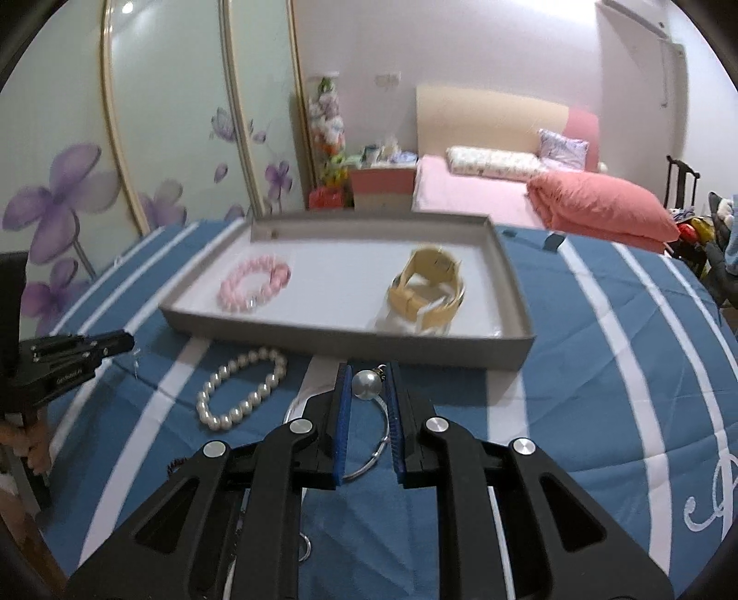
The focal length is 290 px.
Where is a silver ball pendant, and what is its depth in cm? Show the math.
Pixel: (365, 384)
Endpoints: (366, 369), (366, 399)
Apparent size = 399 - 369 = 30 px
Real size ~ 1.3 cm
Depth = focal length * real size / apparent size = 290 * 1.3 / 30 = 12.6 cm
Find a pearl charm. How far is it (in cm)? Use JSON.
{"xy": [242, 361], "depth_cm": 20.9}
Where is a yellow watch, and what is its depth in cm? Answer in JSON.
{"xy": [437, 265], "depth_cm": 25.2}
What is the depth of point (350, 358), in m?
0.209
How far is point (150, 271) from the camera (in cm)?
37.0
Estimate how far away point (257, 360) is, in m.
0.213
